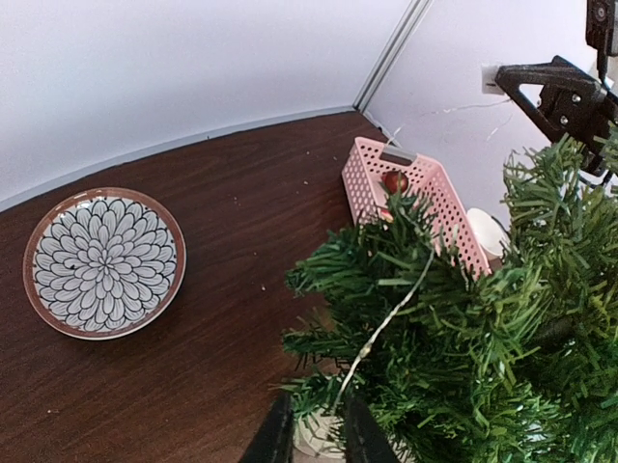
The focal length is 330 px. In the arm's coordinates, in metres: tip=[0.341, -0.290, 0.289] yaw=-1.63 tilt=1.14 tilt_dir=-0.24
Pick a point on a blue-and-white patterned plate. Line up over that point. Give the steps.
Blue-and-white patterned plate: pixel (106, 256)
Going straight down, the gripper lands at: (228, 442)
Error right in the image: about -0.186 m
Error up in the image: about 0.183 m
Image right, in the arm's axes = (cos(yaw), sin(yaw)) = (cos(-1.63), sin(-1.63)) = (-0.059, -0.998)
Image up, in the arm's axes = (-sin(yaw), cos(yaw)) = (0.998, -0.059)
Move = error right * image right + error up * image up = -0.186 * (-0.059, -0.998) + 0.183 * (0.998, -0.059) = (0.194, 0.175) m
New position = tip + move = (0.341, -0.290) + (0.194, 0.175) = (0.535, -0.115) m
Length of the move = sqrt(0.194^2 + 0.175^2) = 0.261 m
Lined up before moving (within 0.02 m)? 0.261 >= 0.02, so no
